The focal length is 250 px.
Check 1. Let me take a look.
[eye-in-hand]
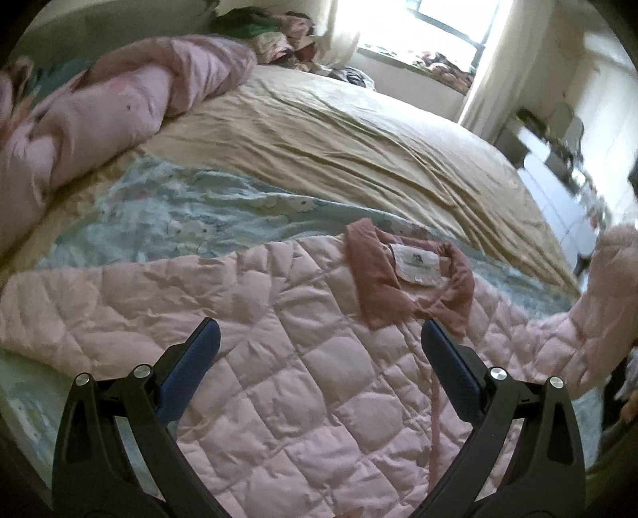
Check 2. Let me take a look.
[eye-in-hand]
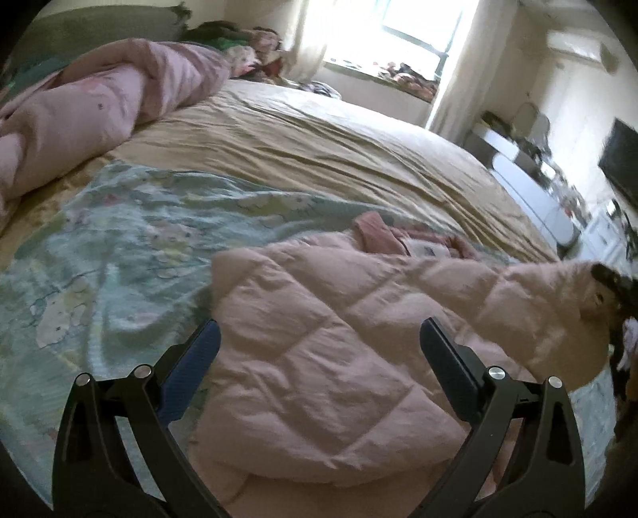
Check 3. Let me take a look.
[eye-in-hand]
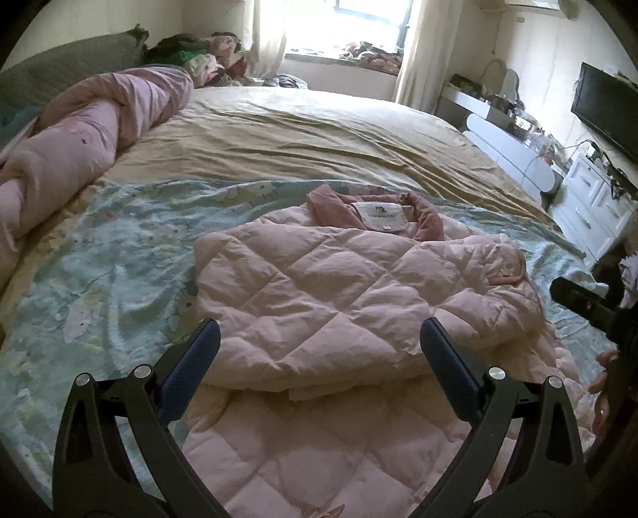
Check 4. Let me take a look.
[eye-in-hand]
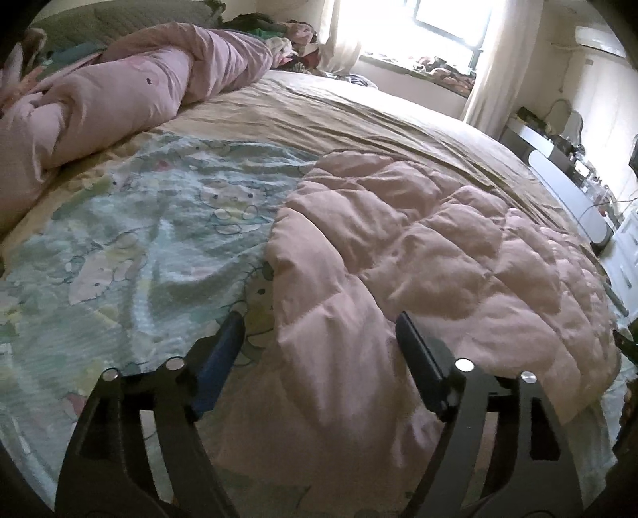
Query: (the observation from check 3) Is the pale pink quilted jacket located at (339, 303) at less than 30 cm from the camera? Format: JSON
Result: {"answer": true}
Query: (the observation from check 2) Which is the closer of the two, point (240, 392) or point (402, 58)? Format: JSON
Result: {"answer": "point (240, 392)"}
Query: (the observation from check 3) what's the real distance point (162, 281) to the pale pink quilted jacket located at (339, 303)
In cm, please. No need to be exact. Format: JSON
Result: {"answer_cm": 25}
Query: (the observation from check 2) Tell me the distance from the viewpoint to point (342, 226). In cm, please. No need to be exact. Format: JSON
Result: {"answer_cm": 37}
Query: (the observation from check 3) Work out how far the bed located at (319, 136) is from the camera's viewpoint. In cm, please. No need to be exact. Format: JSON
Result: {"answer_cm": 68}
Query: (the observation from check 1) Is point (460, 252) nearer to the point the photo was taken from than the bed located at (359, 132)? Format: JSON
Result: {"answer": true}
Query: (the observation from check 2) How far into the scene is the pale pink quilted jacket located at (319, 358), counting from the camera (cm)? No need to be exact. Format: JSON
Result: {"answer_cm": 16}
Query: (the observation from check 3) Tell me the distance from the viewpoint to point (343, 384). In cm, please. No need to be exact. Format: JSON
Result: {"answer_cm": 19}
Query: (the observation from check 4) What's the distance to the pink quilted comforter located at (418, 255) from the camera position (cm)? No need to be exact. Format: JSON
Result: {"answer_cm": 14}
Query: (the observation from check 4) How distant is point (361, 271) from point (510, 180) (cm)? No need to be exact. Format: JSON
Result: {"answer_cm": 82}
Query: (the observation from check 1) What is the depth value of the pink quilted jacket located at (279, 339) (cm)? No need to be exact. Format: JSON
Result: {"answer_cm": 26}
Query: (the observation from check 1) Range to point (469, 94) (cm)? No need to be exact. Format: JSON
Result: {"answer_cm": 173}
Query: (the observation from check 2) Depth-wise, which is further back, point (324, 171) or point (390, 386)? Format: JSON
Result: {"answer": "point (324, 171)"}
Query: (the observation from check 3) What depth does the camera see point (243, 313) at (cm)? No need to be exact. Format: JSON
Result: {"answer_cm": 21}
